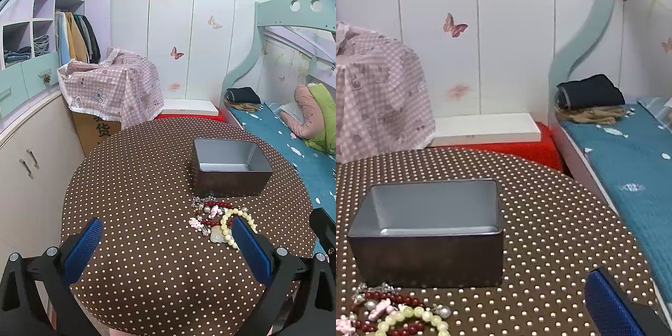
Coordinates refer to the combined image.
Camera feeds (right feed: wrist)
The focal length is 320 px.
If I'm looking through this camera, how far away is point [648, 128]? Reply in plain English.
Roughly 4.9 ft.
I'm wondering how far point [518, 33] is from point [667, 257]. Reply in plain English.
They're about 4.3 ft apart.
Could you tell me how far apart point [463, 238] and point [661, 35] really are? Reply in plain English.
6.1 ft
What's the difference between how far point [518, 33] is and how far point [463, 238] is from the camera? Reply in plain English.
Approximately 4.3 ft.
